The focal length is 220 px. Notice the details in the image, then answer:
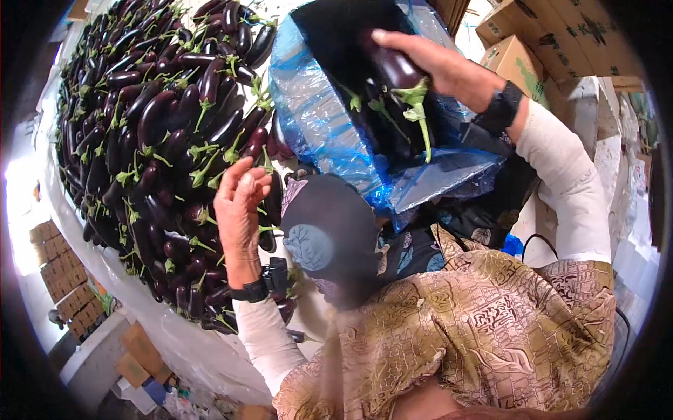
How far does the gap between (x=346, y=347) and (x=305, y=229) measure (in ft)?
0.594

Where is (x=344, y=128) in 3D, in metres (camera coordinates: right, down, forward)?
(0.010, -0.108, 0.320)

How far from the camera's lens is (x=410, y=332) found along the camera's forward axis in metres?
0.213

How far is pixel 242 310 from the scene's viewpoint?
28.7 cm

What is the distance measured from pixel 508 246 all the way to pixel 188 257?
122.5 centimetres

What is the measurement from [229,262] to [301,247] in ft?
0.504

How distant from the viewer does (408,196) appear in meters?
0.279

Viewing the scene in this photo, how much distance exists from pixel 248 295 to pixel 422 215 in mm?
370

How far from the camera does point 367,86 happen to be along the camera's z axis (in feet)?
1.289

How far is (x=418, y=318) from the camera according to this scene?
21.4cm

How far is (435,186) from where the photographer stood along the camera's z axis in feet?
0.856

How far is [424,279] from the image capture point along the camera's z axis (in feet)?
0.970

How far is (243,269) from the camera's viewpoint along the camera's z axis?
0.286 m

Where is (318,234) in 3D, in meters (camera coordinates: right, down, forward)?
(-0.019, 0.035, 0.205)

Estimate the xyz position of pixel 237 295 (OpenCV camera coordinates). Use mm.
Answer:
(-157, 153, 285)

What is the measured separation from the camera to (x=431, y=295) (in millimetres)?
260
